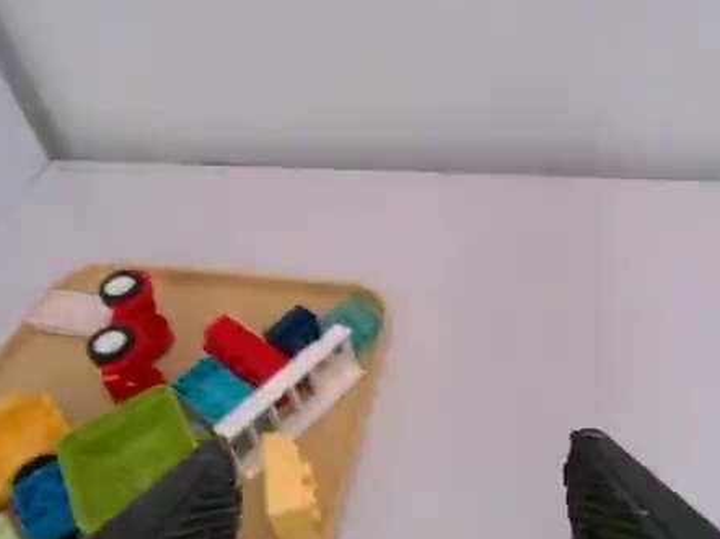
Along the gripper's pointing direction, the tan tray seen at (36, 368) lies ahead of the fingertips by 285 millimetres.
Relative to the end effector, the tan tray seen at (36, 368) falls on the left.
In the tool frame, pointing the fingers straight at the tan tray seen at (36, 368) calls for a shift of 254 millimetres to the left and 203 millimetres down.
